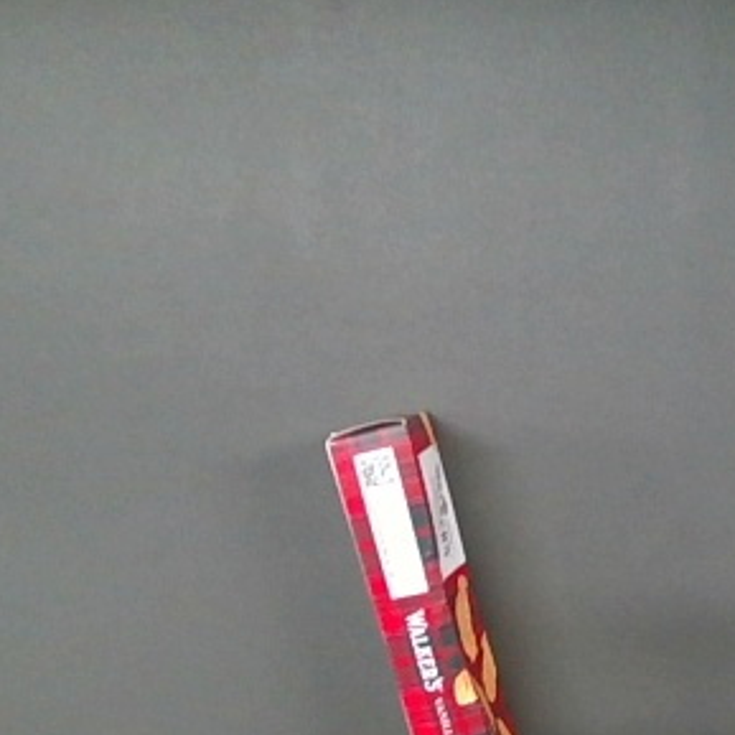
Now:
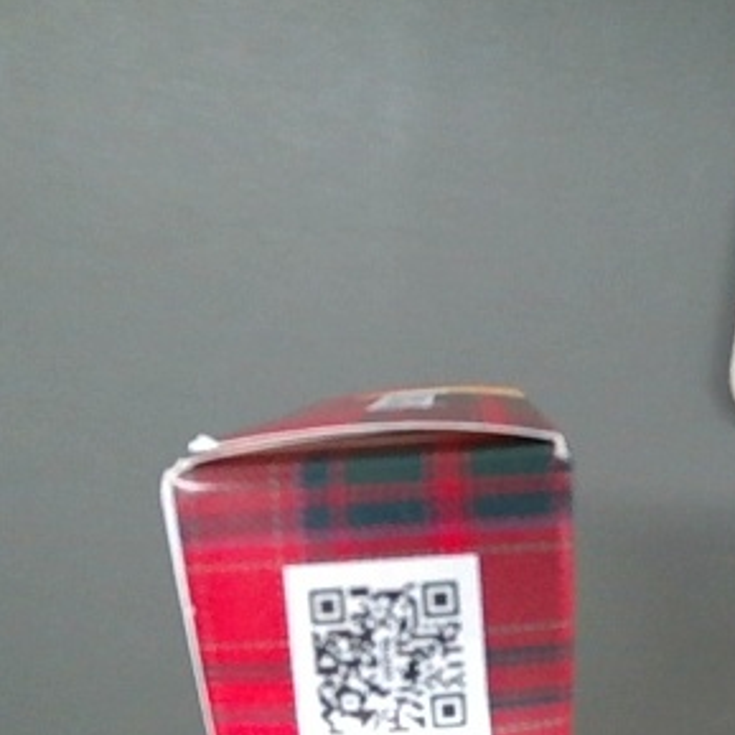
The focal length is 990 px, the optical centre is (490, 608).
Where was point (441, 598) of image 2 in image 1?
moved
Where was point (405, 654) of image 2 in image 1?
moved
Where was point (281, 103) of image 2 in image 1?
[571, 181]
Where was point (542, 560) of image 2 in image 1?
moved
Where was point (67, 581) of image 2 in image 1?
[362, 640]
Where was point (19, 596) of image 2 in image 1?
[317, 656]
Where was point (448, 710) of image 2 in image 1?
moved
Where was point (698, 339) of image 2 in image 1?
out of view
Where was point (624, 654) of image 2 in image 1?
out of view
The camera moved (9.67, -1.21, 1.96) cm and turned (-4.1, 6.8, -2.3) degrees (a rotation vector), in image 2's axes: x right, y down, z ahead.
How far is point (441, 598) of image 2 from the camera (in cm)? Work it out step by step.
Match in image 1: it moved, so can't triangulate
Depth ≈ 10.4 cm
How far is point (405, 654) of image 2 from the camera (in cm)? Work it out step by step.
Match in image 1: it moved, so can't triangulate
Depth ≈ 10.6 cm
